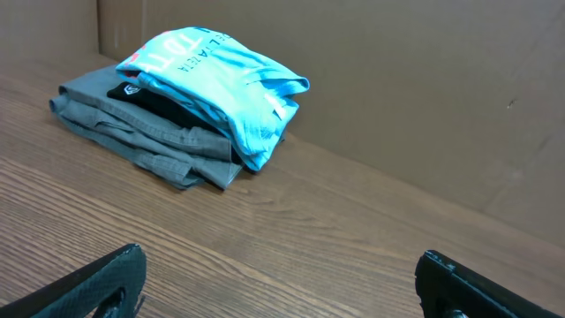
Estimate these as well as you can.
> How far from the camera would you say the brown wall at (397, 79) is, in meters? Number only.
0.527
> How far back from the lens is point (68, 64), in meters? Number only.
0.540
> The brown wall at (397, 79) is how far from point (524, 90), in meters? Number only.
0.213
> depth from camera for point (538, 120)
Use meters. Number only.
0.510
